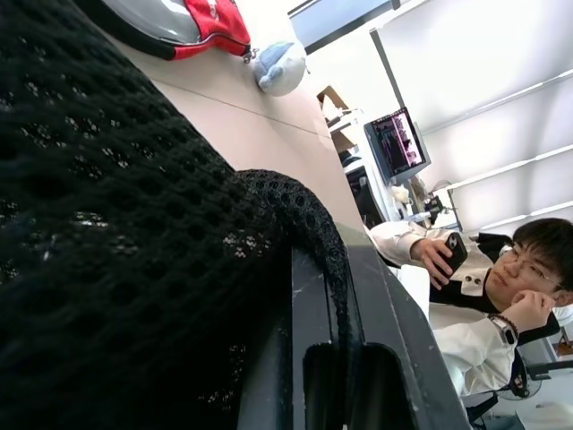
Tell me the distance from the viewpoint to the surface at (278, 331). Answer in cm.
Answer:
Maybe 6.0 centimeters.
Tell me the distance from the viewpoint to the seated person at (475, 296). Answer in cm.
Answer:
I'd say 84.2 centimeters.
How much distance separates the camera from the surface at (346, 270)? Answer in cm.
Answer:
The surface at (346, 270) sits about 6.7 centimeters away.
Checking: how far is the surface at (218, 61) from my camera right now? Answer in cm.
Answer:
That's 40.3 centimeters.
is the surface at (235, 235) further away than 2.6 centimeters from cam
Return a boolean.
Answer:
true
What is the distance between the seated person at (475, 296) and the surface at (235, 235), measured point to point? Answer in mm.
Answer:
Straight line: 928 millimeters.
